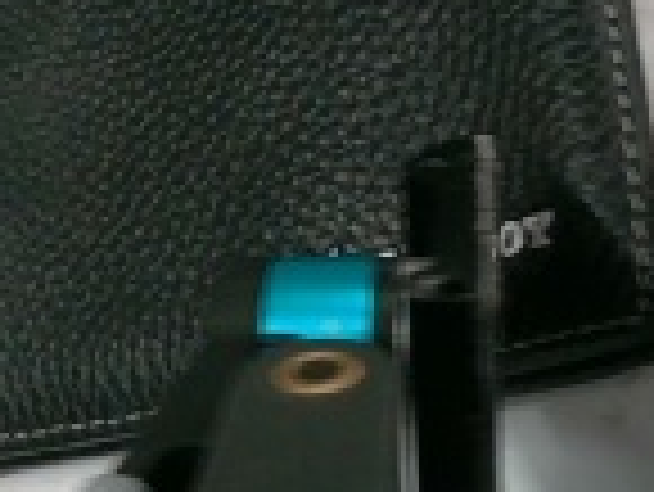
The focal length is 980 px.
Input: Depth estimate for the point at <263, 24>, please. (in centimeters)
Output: about 13.6 cm
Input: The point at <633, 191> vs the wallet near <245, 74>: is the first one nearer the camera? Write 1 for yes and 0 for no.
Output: 1
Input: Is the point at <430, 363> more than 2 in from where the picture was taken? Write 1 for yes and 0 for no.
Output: 1
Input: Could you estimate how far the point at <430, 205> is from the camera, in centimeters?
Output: about 9.7 cm
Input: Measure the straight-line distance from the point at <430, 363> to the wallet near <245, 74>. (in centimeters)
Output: about 6.6 cm
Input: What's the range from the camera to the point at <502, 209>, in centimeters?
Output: about 10.3 cm
